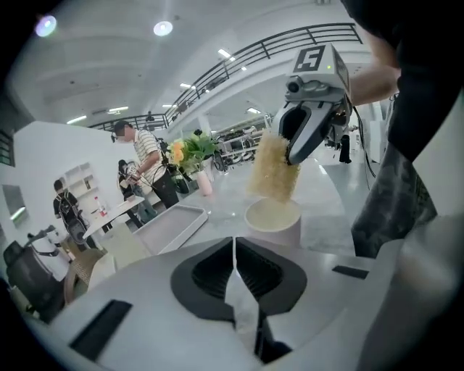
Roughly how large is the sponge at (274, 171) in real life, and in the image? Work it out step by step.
Actual span ≈ 8.2 cm
Opposite edges: (268, 196), (284, 137)
Apparent span = √((284 - 268)² + (196 - 137)²) = 61 px
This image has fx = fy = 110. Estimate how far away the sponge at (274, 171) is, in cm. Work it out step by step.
Distance from the camera = focal length · actual span / apparent span = 110 · 8.2 / 61 = 14.8 cm
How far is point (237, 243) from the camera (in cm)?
10.4
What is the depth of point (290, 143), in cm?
13.1
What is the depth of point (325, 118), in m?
0.100
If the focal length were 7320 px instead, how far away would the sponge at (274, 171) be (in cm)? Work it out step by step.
Distance from the camera = focal length · actual span / apparent span = 7320 · 8.2 / 61 = 984.0 cm
